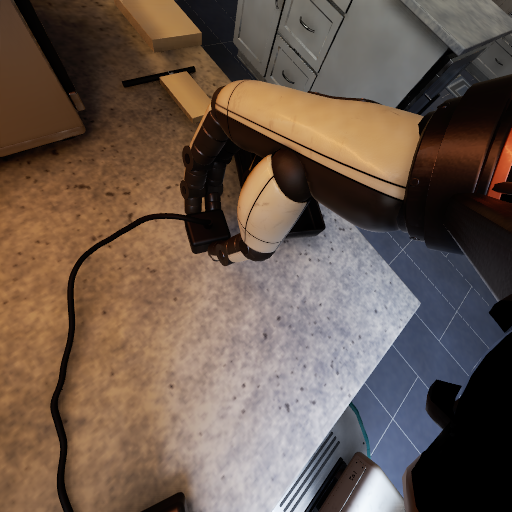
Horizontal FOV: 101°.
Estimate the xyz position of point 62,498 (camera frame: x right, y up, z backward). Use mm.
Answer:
(-189, -236, -204)

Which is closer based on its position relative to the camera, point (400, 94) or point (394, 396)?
point (400, 94)

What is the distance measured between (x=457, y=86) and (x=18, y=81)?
15.066 ft

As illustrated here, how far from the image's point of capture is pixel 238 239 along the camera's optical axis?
0.577 ft

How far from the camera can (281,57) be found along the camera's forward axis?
1.549 meters

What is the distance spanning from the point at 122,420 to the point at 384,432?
154.0cm

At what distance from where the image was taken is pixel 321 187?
10.3cm

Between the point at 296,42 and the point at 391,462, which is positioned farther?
the point at 296,42

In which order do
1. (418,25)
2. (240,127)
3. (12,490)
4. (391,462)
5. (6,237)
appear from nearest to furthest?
(240,127), (12,490), (6,237), (418,25), (391,462)

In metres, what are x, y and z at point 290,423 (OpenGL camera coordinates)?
(0.046, -0.224, -0.280)

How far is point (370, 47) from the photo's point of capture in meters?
1.144

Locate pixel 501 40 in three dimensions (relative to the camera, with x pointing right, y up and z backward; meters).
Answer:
(3.254, 2.856, -2.777)

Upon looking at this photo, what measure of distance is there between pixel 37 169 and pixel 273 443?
1.632 feet

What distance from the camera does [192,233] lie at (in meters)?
0.228

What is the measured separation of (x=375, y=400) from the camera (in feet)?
4.068

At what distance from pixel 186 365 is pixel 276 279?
0.175 metres

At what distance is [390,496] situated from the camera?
45.6cm

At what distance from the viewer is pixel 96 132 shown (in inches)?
13.50

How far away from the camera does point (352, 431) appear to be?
35.81 inches

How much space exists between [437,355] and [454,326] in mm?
303

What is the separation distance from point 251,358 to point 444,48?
1.540m

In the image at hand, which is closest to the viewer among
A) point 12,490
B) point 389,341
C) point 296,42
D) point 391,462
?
point 12,490

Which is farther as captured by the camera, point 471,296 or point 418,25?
point 471,296
